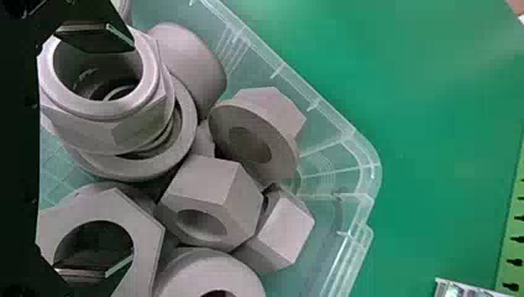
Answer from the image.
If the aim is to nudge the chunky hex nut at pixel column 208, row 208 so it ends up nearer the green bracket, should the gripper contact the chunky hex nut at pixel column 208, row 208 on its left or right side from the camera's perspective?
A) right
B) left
B)

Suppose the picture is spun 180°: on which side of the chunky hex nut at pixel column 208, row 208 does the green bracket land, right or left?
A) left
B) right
A)

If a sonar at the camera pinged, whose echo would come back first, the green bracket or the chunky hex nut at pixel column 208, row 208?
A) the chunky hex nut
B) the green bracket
A)

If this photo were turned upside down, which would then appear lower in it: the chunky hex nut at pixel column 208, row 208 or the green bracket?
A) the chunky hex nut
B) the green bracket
A)

